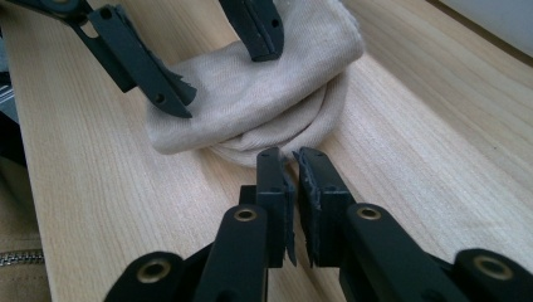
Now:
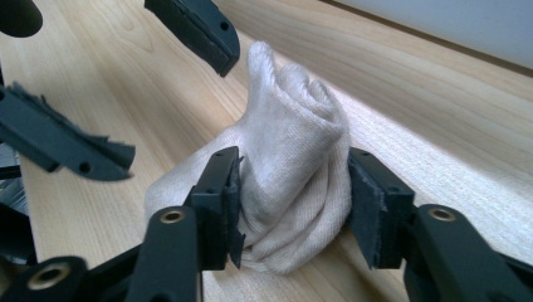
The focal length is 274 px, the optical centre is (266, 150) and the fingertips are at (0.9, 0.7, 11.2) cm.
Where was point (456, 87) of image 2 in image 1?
[443, 48]
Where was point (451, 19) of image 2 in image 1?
out of view
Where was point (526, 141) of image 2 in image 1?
[484, 101]
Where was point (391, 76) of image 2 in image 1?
[391, 28]
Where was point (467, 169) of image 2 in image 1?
[432, 115]
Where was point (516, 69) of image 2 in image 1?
[495, 43]
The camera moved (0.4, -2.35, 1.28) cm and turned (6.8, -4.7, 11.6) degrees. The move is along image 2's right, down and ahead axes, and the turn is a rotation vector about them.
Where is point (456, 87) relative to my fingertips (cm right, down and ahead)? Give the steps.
In image 1: (443, 48)
Lens distortion: small
With the camera's turn undone = (443, 48) rotated by (-6.8, 4.7, -11.6) degrees = (446, 44)
Parallax in y = 44 − 87 = -43 px
Pixels from centre = 44 − 150 = -106 px
Depth = (focal length × move down − pixels from centre × move ahead) ÷ parallax = (274 × (-2.35) − (-106) × 1.28) ÷ (-43) = (-643.9 − (-135.68)) ÷ (-43) = -508.22 ÷ (-43) = 11.8 cm
Right of the camera = (x − centre x) × depth ÷ focal length = (456 − 266) × 11.8 ÷ 274 = 8.2 cm
Down from the camera = (y − centre y) × depth ÷ focal length = (87 − 150) × 11.8 ÷ 274 = -2.7 cm
From the fingertips = (right, down, depth) − fingertips = (8.2, -2.7, 11.8) − (0.9, 0.7, 11.2) = (7.3, -3.4, 0.6) cm
Between the fingers? no
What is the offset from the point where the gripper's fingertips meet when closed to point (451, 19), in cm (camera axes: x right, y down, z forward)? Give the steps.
In image 1: out of view, so can't triangulate
Depth ≈ 11.1 cm
Right of the camera = (x − centre x) × depth ÷ focal length = (451 − 266) × 11.1 ÷ 274 = 7.5 cm
Down from the camera = (y − centre y) × depth ÷ focal length = (19 − 150) × 11.1 ÷ 274 = -5.3 cm
From the fingertips = (right, down, depth) − fingertips = (7.5, -5.3, 11.1) − (0.9, 0.7, 11.2) = (6.6, -6.0, -0.1) cm
Between the fingers? no
